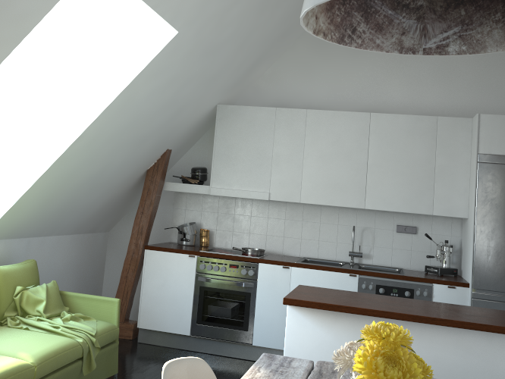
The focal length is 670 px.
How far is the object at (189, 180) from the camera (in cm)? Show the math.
Edges: (172, 176), (203, 183)
Actual size ≈ 33.5 cm
Size in pixels = √((203 - 172)² + (183 - 176)²) = 32 px
Distance from the camera = focal length × actual size / size in pixels = 670 × 33.5 / 32 = 701.4 cm
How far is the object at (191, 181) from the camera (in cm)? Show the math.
Edges: (179, 178), (204, 181)
Actual size ≈ 25.6 cm
Size in pixels = √((204 - 179)² + (181 - 178)²) = 25 px
Distance from the camera = focal length × actual size / size in pixels = 670 × 25.6 / 25 = 686.1 cm
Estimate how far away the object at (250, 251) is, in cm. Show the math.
Edges: (232, 249), (264, 252)
Actual size ≈ 31.6 cm
Size in pixels = √((264 - 232)² + (252 - 249)²) = 32 px
Distance from the camera = focal length × actual size / size in pixels = 670 × 31.6 / 32 = 661.6 cm
